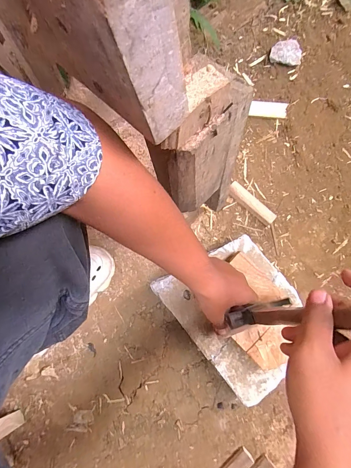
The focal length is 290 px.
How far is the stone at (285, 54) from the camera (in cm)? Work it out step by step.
Edge pixels: (269, 53), (301, 53)
Real span ≈ 8.0 cm
Span in pixels = 301 − 269 = 32 px
Depth = focal length × real span ÷ span in pixels = 290 × 8.0 ÷ 32 = 72.5 cm
